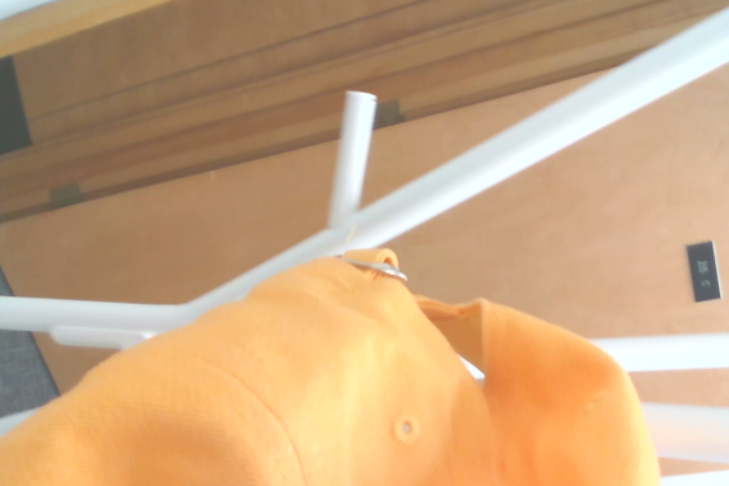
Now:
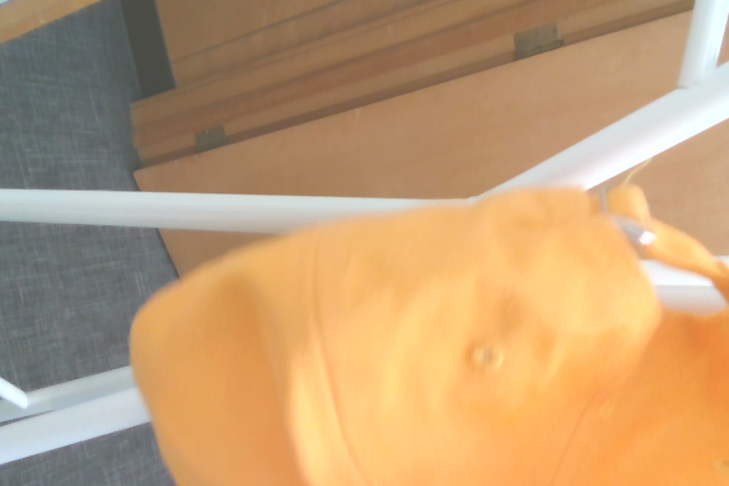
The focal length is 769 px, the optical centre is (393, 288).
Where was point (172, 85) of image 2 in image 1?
[28, 142]
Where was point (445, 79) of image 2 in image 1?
[298, 146]
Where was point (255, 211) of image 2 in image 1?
[4, 311]
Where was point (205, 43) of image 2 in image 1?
[62, 103]
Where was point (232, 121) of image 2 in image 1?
[88, 179]
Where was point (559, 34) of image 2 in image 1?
[400, 111]
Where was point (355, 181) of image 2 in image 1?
[211, 240]
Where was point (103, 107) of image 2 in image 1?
out of view
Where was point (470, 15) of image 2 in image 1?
[319, 89]
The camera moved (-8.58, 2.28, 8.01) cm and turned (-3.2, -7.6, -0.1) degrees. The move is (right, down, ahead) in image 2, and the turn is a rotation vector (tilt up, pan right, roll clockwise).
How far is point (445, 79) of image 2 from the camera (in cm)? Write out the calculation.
In image 1: (298, 146)
Lens distortion: small
Without the rotation = (298, 146) rotated by (3.2, 7.6, 0.1) degrees = (400, 102)
Shift in x = 400 − 445 = -45 px
Pixels from centre = 400 − 393 = 7 px
Depth = (focal length × move right − pixels from centre × move ahead) / shift = (769 × (-8.58) − 7 × 8.01) / (-45) = (-6598.02 − 56.07) / (-45) = -6654.09 / (-45) = 147.9 cm
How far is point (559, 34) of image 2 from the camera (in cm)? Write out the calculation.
In image 1: (400, 111)
Lens distortion: small
Without the rotation = (400, 111) rotated by (3.2, 7.6, 0.1) degrees = (504, 63)
Shift in x = 504 − 559 = -55 px
Pixels from centre = 504 − 393 = 111 px
Depth = (focal length × move right − pixels from centre × move ahead) / shift = (769 × (-8.58) − 111 × 8.01) / (-55) = (-6598.02 − 889.11) / (-55) = -7487.13 / (-55) = 136.1 cm
